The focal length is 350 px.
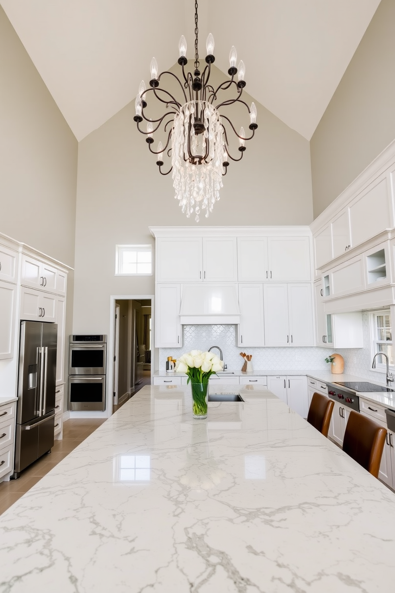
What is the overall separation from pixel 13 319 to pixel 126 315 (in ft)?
15.4

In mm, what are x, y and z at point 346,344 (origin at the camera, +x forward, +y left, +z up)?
(4711, -1994, -647)

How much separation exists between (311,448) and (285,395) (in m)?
3.60

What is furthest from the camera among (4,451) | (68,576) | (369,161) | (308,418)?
(369,161)

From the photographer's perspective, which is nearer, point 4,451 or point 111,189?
point 4,451

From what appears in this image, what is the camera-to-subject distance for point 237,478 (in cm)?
128

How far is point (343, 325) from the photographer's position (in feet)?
15.6

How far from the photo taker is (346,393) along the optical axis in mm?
3648

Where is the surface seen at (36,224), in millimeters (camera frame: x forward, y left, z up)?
(4973, 2273, 1009)

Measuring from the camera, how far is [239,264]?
18.3ft

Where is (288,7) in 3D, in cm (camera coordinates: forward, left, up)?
(443, -114, 363)

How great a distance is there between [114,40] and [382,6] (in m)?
3.61

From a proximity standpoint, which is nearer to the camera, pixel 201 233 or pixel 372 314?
pixel 372 314

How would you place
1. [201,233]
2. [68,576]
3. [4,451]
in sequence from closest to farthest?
[68,576] < [4,451] < [201,233]

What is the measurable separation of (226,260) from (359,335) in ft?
7.21

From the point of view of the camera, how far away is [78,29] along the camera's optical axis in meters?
4.79

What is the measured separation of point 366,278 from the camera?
3693mm

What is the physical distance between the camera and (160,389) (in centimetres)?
333

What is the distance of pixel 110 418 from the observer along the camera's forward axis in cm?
219

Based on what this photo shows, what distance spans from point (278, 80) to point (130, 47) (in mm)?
2382

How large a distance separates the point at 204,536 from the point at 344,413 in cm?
330

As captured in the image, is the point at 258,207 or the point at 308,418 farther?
the point at 258,207

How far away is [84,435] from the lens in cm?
509
